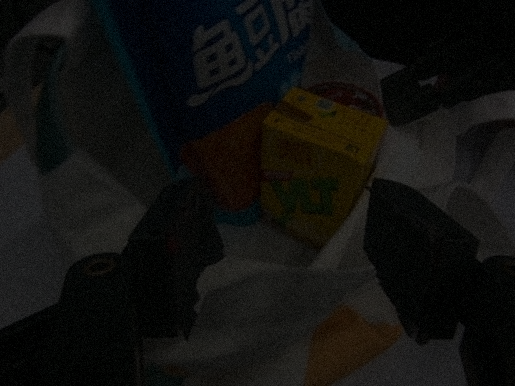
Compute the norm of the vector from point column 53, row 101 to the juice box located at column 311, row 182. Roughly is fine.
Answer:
~14 centimeters
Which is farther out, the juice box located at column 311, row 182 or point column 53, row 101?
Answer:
the juice box located at column 311, row 182
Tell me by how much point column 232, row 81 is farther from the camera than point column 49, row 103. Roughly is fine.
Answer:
~6 centimeters
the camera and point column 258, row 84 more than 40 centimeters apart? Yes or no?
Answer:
no
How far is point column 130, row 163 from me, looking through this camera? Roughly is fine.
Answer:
~24 centimeters
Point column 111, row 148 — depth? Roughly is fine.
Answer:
~22 centimeters
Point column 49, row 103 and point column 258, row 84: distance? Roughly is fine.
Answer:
~12 centimeters
